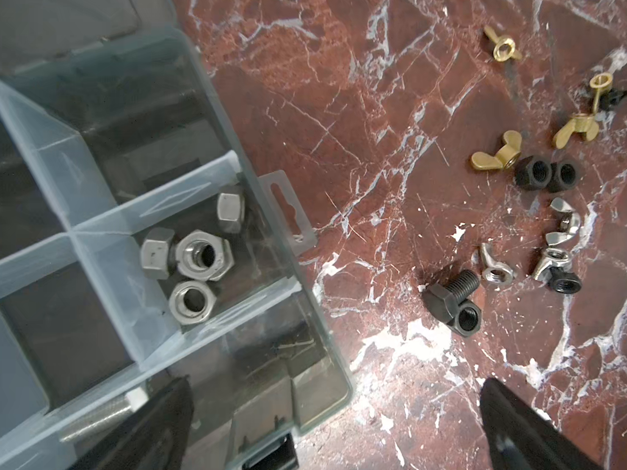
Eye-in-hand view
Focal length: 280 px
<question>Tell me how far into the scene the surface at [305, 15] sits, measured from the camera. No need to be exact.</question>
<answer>The camera is separated from the surface at [305, 15] by 20 centimetres.</answer>
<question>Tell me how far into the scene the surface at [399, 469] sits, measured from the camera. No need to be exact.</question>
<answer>The camera is separated from the surface at [399, 469] by 20 centimetres.</answer>
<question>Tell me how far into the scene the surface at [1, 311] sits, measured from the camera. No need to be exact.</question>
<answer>The camera is separated from the surface at [1, 311] by 17 centimetres.</answer>
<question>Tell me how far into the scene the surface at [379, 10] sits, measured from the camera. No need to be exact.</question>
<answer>The camera is separated from the surface at [379, 10] by 21 centimetres.</answer>
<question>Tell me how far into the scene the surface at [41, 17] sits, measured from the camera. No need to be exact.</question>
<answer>The camera is separated from the surface at [41, 17] by 18 centimetres.</answer>
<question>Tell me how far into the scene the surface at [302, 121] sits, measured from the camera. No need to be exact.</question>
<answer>The camera is separated from the surface at [302, 121] by 20 centimetres.</answer>
